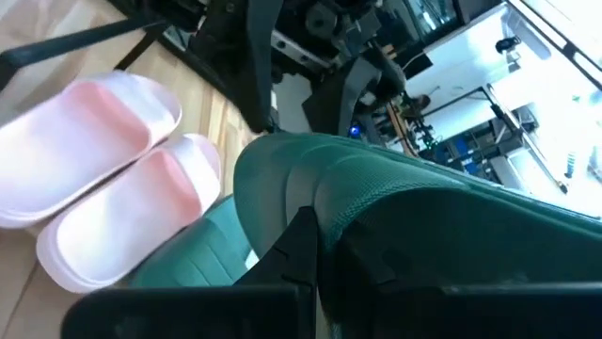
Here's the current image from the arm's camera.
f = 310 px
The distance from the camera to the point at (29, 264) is 0.28 meters.
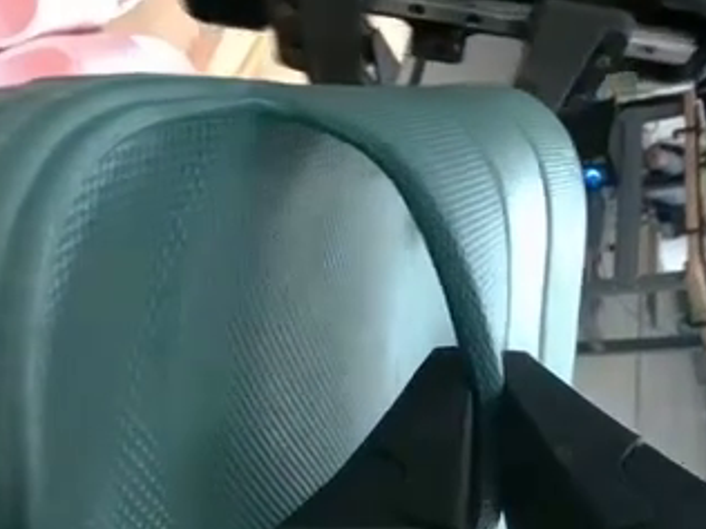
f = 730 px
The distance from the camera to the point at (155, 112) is 0.10 meters.
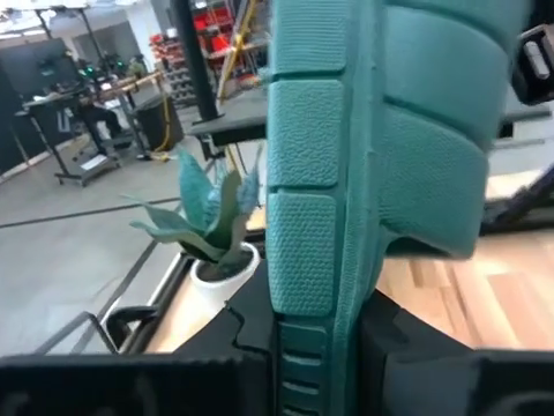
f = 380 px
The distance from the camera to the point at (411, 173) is 0.08 meters.
